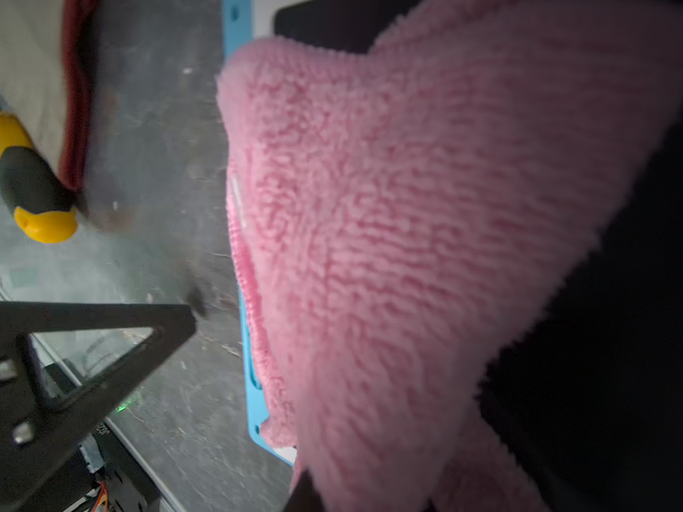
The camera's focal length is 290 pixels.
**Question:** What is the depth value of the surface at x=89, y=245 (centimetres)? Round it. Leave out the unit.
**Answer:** 23

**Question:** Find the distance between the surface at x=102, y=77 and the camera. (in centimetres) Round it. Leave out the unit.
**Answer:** 17

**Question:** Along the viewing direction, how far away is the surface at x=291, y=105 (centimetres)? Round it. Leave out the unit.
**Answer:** 7

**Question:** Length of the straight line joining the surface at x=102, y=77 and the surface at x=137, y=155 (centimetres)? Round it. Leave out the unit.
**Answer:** 5

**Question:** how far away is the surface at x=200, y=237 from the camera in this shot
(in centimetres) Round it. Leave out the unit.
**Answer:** 15

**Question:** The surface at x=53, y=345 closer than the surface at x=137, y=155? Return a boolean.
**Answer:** false

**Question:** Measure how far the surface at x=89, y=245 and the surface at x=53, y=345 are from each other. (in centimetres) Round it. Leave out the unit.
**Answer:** 18

